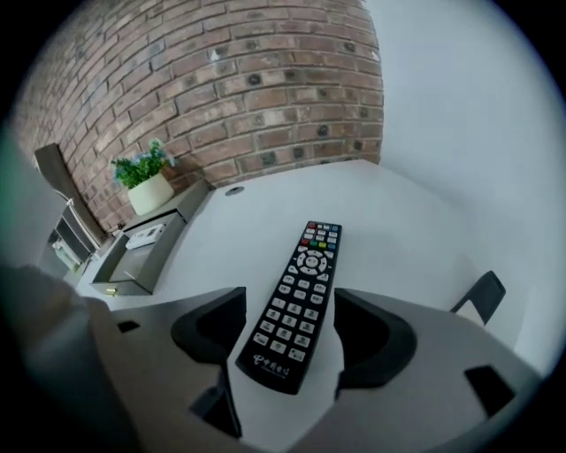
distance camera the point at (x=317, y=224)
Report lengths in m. 0.178 m
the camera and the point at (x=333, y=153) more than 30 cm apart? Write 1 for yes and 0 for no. 1
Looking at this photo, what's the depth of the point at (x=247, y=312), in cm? 12.0 cm
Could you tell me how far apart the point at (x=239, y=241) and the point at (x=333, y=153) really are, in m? 0.428 m
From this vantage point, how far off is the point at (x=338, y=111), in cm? 33.5 cm
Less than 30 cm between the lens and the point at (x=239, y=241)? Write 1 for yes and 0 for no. 1
